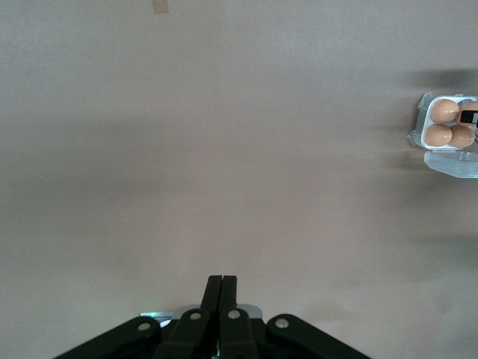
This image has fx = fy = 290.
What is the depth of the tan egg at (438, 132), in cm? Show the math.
Physical size ≈ 4.0 cm
Edge pixels: (438, 124), (438, 146)
Size in pixels = 146 - 124 = 22 px
Distance from the camera = focal length × physical size / size in pixels = 290 × 4.0 / 22 = 52.7 cm
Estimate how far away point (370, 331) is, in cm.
76.5
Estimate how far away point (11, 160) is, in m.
0.52
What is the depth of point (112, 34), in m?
0.46
